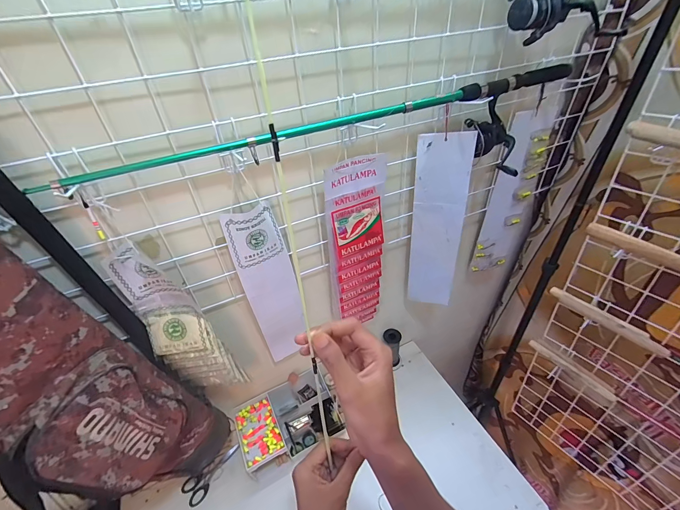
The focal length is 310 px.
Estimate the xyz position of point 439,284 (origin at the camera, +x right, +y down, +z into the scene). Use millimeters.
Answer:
(235, 69, 735)

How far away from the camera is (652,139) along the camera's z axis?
1.595 feet

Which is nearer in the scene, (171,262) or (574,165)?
(171,262)

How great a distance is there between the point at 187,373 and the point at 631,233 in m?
0.845

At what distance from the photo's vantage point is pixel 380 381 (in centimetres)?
29.6

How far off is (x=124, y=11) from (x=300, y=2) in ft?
0.612

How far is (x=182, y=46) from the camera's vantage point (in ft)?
1.151

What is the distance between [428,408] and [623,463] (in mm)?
501

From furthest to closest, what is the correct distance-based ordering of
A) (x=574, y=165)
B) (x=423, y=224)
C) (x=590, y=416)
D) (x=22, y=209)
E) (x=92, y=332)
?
(x=590, y=416), (x=574, y=165), (x=423, y=224), (x=92, y=332), (x=22, y=209)

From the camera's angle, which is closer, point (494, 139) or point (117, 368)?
point (117, 368)

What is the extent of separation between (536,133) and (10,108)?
2.629 feet

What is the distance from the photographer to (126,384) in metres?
0.440

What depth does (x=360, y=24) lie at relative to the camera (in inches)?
16.71

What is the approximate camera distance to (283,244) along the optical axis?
1.765ft

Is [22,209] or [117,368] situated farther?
[117,368]

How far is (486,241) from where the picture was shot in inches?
31.12

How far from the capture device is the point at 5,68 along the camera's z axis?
301mm

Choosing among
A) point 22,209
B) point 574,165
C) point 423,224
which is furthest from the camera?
point 574,165

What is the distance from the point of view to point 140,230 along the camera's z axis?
432 mm

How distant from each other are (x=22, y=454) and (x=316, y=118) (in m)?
0.558

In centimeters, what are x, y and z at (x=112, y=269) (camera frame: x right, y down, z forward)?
(-31.2, 1.9, 42.9)

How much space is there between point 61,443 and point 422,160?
0.660 metres

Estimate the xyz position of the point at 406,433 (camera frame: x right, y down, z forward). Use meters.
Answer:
(0.167, 0.446, 0.782)
